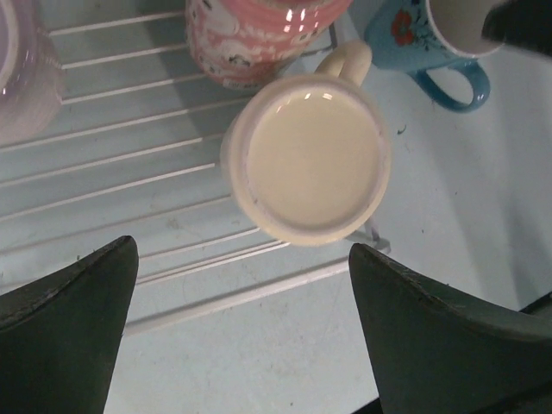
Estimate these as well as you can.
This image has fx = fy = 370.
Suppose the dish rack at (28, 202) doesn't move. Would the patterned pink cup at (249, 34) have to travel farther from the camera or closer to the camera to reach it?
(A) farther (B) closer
(A)

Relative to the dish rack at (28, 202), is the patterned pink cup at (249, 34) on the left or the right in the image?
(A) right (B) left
(A)

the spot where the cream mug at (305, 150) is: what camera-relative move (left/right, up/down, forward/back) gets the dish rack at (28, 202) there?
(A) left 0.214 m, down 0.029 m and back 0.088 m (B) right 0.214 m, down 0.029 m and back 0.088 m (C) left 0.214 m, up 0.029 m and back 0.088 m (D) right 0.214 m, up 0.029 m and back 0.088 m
(D)

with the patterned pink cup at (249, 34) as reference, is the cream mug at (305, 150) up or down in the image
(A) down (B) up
(A)

